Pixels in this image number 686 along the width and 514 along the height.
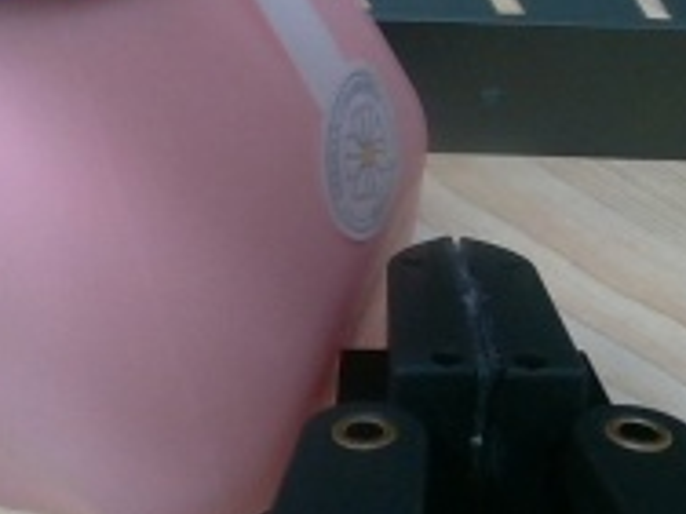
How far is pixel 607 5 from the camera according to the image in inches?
8.55

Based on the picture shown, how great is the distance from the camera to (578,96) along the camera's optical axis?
0.570ft

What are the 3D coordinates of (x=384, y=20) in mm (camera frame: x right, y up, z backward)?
(8, 47, -157)

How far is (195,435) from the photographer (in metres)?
0.087

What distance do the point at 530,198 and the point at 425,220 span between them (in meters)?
0.026

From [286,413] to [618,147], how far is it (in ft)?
0.416

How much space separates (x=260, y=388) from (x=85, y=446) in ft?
0.065

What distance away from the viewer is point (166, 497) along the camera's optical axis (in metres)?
0.090

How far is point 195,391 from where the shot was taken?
0.086 meters

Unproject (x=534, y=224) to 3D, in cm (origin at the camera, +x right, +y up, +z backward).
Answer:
(4.4, 0.7, -18.0)

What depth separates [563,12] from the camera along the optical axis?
0.215 meters

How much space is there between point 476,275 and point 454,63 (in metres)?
0.078

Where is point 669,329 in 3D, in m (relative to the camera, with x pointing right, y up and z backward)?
(0.070, -0.016, -0.166)

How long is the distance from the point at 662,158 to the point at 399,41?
7.5 cm

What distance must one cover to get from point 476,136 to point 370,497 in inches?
5.27

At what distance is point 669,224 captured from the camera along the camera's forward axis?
18.0 centimetres

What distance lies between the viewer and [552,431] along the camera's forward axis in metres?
0.078

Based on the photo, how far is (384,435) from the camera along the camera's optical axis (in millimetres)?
75
